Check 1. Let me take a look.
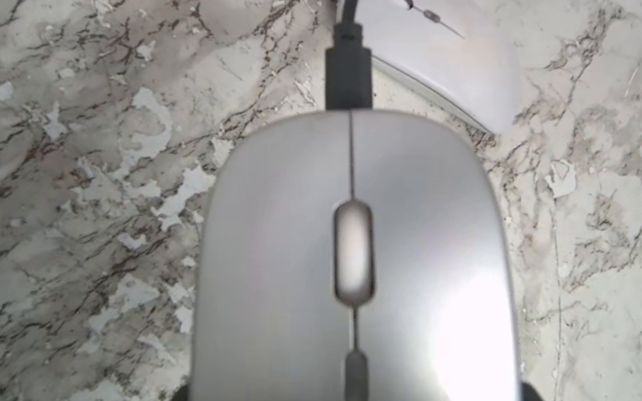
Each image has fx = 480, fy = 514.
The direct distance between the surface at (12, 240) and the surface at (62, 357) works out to 4.0 centimetres.
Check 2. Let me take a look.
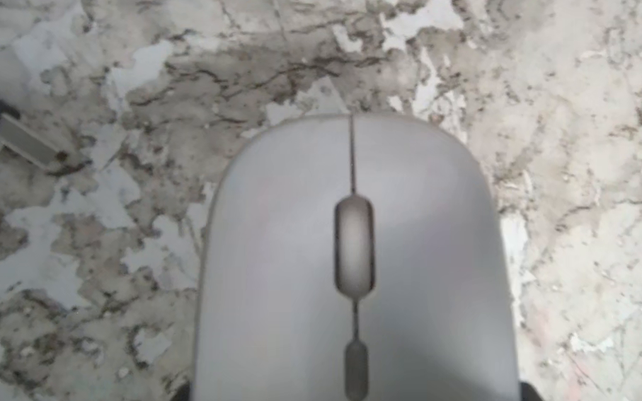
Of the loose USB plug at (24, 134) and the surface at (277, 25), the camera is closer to the loose USB plug at (24, 134).
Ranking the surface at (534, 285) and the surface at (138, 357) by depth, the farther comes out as the surface at (534, 285).
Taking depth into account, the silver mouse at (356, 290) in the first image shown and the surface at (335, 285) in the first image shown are 0.3 centimetres apart.
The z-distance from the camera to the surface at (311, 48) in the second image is 12.4 centimetres.
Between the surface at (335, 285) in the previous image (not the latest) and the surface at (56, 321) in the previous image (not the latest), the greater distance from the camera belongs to the surface at (56, 321) in the previous image (not the latest).
